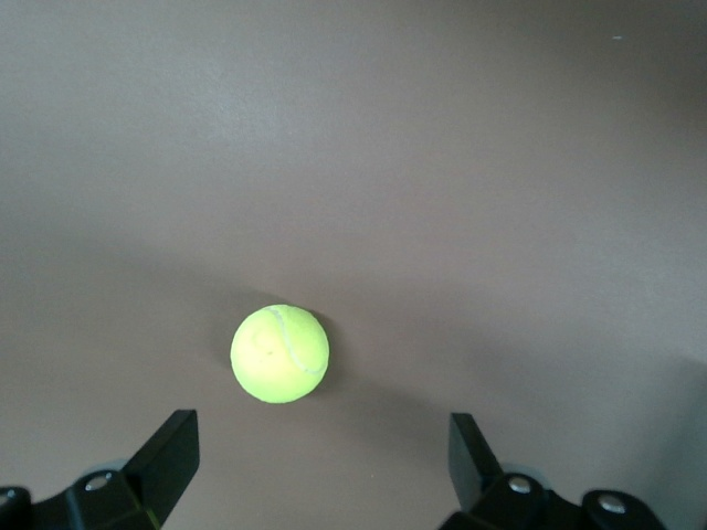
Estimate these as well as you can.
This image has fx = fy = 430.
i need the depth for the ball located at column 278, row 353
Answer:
10.1 inches
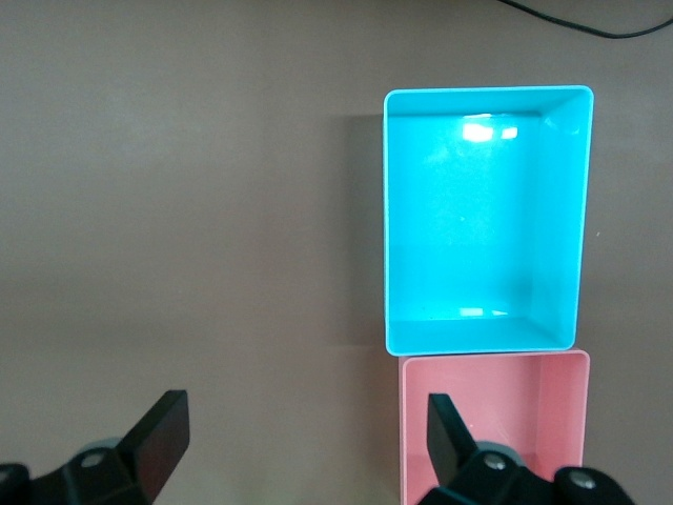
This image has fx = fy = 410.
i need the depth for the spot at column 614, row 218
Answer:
22.9 inches
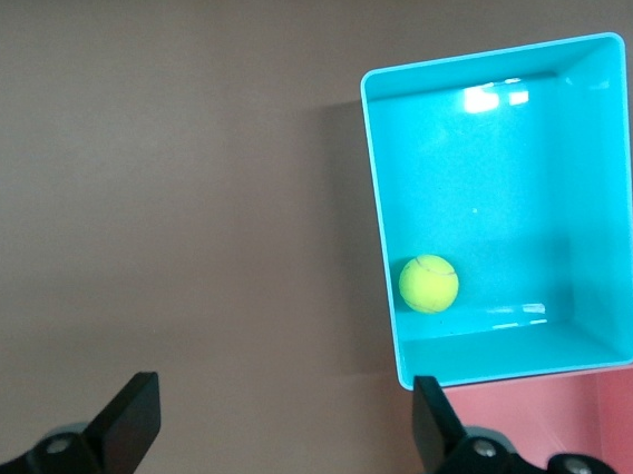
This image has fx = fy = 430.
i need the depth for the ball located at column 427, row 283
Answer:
18.2 inches
